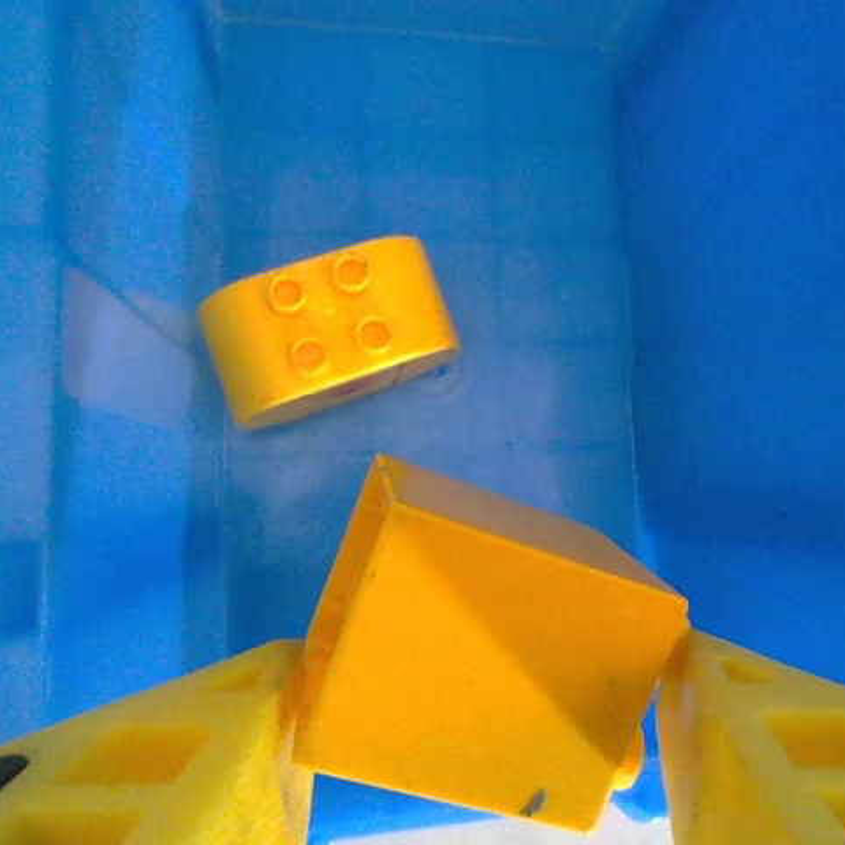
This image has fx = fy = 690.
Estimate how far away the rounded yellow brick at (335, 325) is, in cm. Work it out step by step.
Real size ≈ 5.9 cm
Opposite edges: (217, 368), (440, 289)
Apparent size = √((440 − 217)² + (368 − 289)²) = 237 px
Depth = focal length × real size ÷ apparent size = 690 × 5.9 ÷ 237 = 17.2 cm
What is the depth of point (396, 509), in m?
0.074
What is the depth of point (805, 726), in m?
0.071
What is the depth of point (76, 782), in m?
0.061
